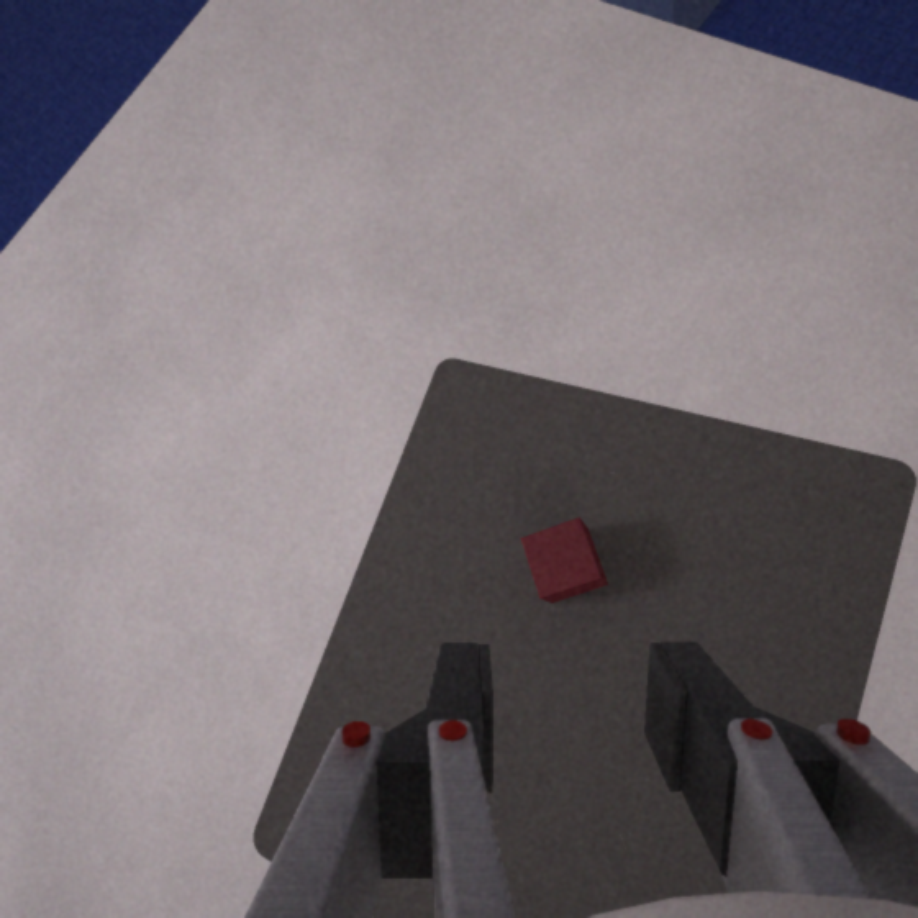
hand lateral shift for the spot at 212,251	18.2 cm to the left
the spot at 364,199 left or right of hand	left
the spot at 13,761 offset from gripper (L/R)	26.5 cm to the left
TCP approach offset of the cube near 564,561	12.3 cm
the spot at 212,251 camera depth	41.4 cm
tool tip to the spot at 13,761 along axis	18.4 cm
